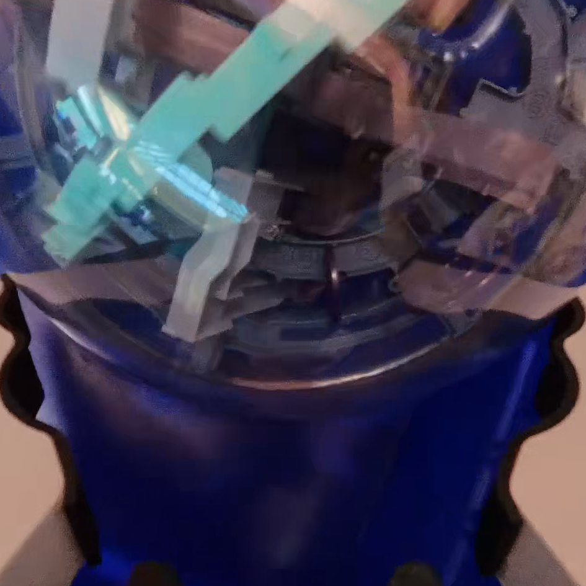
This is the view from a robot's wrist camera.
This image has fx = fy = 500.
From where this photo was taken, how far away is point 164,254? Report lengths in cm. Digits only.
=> 7.8
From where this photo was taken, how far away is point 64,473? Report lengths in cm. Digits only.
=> 7.1
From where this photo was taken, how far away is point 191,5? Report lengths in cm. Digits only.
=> 6.5
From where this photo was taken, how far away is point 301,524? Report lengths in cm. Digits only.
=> 18.2
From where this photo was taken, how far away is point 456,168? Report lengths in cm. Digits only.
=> 7.5
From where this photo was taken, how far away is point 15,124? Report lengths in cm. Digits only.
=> 7.6
